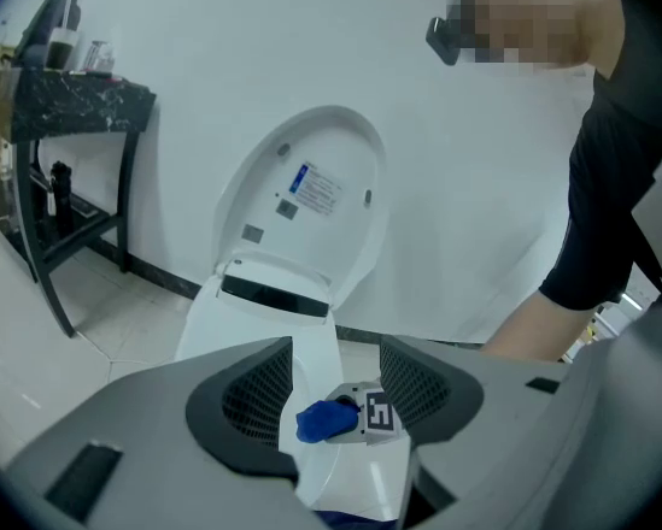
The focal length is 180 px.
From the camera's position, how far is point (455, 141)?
44.7 centimetres

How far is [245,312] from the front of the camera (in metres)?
0.43

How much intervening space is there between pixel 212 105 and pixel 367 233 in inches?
22.28

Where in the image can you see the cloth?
(326, 419)

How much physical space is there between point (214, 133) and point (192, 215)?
0.24 meters

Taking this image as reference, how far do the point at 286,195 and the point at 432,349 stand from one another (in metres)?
0.46

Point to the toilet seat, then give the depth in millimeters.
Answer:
[315, 360], 458 millimeters

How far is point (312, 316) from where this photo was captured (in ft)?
1.65

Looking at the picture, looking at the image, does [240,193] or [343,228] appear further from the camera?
[343,228]

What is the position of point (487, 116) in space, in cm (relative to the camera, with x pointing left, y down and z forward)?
(-57.9, -53.8, 40.6)

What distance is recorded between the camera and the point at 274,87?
1.061ft

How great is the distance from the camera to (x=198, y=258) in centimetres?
54.0

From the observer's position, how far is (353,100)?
360 mm

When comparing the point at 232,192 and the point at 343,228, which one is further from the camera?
the point at 343,228

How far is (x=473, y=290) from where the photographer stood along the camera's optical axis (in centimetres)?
79.6

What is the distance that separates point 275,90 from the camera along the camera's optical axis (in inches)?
12.93

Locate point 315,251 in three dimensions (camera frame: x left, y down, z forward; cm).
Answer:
(4.6, -4.0, 52.4)

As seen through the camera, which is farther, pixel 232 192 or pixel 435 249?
pixel 435 249

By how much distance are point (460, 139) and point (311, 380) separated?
2.821 feet
